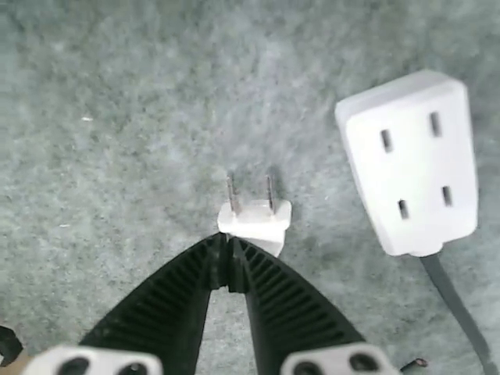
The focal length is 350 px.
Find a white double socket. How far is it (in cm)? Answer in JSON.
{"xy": [410, 160], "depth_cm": 9.5}
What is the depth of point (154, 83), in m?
0.104
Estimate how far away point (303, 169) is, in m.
0.115
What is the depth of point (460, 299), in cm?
13.8
